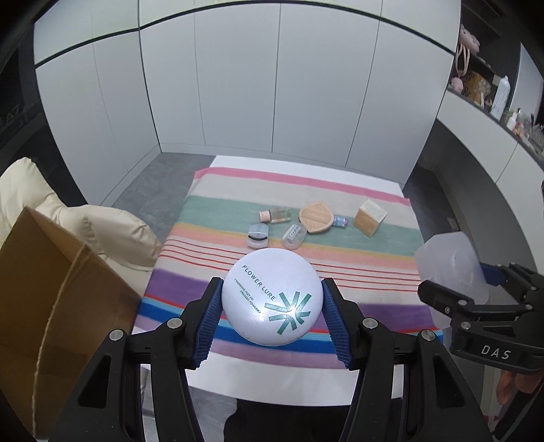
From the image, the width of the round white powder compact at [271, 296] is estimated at 5.5 centimetres.
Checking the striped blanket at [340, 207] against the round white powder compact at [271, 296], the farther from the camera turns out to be the striped blanket.
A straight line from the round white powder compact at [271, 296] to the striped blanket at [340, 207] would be 38.6 centimetres long.
